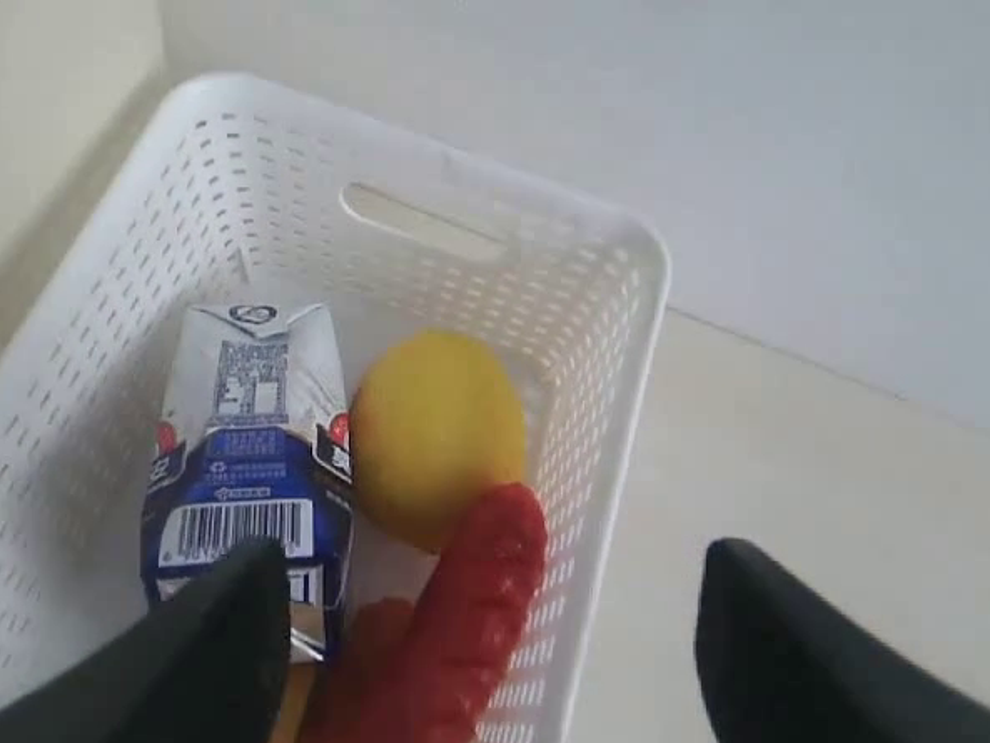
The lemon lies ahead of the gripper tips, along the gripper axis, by 5 in.
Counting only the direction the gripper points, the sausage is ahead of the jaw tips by 3 in.
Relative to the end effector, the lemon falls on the left.
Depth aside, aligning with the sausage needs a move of 0 in left and 3 in down.
